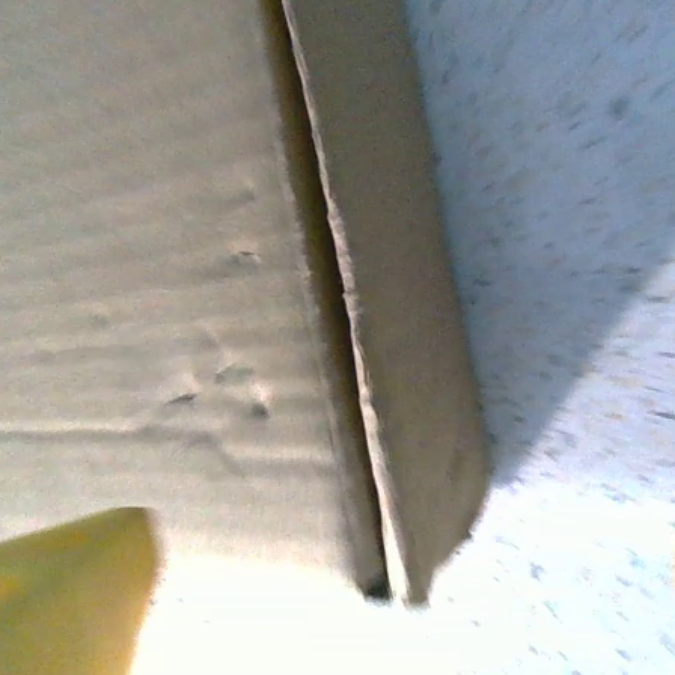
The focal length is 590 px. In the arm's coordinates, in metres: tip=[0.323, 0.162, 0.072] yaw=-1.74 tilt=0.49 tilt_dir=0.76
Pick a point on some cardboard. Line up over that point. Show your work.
Cardboard: pixel (192, 309)
Where the gripper would land: (511, 418)
Error right in the picture ~ -0.051 m
Error up in the picture ~ 0.033 m
Picture right, in the arm's axes = (cos(yaw), sin(yaw)) = (cos(-1.74), sin(-1.74)) = (-0.168, -0.986)
Picture up, in the arm's axes = (-sin(yaw), cos(yaw)) = (0.986, -0.168)
Move = error right * picture right + error up * picture up = -0.051 * (-0.168, -0.986) + 0.033 * (0.986, -0.168) = (0.041, 0.045) m
Target = tip + move = (0.323, 0.162) + (0.041, 0.045) = (0.364, 0.207) m
Length of the move = sqrt(0.041**2 + 0.045**2) = 0.061 m
Lined up already (within 0.02 m)? 0.061 >= 0.02, so no
